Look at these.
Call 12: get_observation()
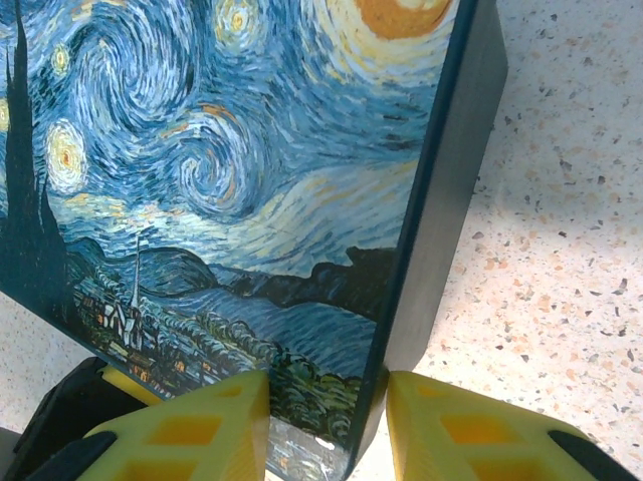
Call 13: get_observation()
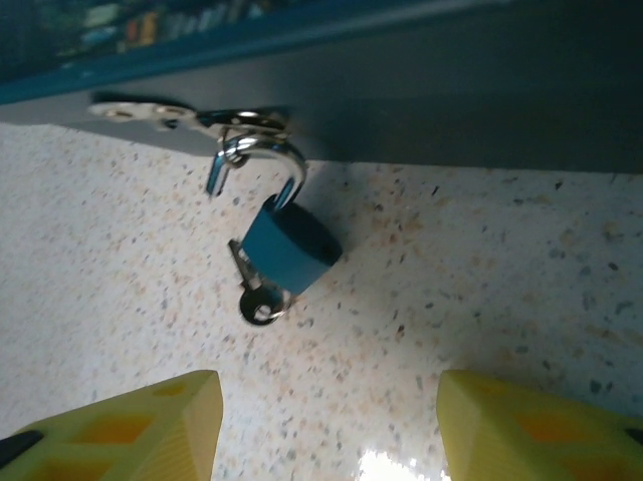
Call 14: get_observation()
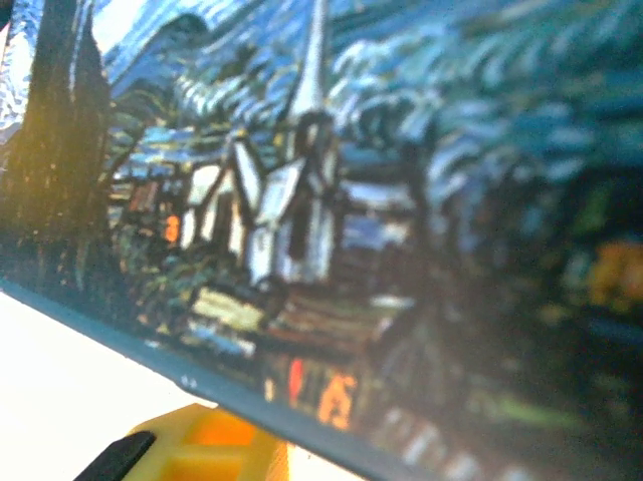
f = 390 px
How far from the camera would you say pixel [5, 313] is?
0.286 metres.
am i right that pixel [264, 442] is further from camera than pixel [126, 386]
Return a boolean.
False
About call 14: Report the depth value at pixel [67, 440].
0.199 metres.
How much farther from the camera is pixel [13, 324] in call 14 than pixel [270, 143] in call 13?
0.189 metres.
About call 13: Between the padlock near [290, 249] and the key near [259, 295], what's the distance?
0.034 metres.
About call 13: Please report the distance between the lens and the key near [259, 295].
0.129 metres.
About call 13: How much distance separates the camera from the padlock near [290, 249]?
0.101 metres.
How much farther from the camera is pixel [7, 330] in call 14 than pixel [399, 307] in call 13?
0.171 metres.
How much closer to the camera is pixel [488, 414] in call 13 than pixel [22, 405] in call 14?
0.172 metres.
